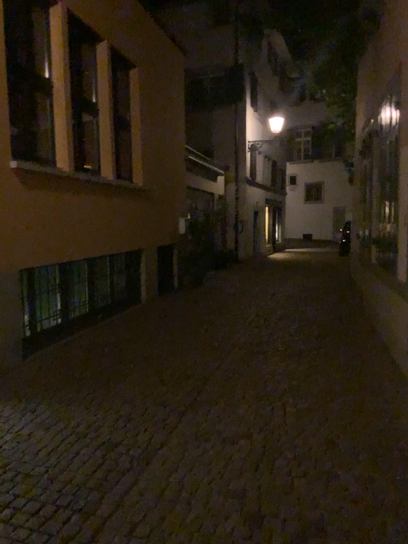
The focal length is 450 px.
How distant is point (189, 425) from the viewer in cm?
342

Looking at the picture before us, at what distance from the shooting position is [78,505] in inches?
97.3

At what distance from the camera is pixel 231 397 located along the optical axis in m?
3.91

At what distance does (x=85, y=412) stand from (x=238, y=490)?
1543mm

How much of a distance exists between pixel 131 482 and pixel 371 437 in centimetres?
164

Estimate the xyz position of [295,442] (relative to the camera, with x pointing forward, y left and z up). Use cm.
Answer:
(310, -63, -121)

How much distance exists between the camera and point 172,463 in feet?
9.49

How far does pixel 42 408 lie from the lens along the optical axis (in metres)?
3.68

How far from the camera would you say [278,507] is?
7.94ft

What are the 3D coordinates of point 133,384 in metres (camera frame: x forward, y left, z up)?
(4.22, 0.65, -1.11)

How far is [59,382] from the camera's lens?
166 inches

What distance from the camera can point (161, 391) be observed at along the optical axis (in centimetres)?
408

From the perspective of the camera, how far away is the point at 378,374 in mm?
4293

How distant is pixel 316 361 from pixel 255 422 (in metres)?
1.59

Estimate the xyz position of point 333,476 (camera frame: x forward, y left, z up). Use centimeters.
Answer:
(269, -78, -125)
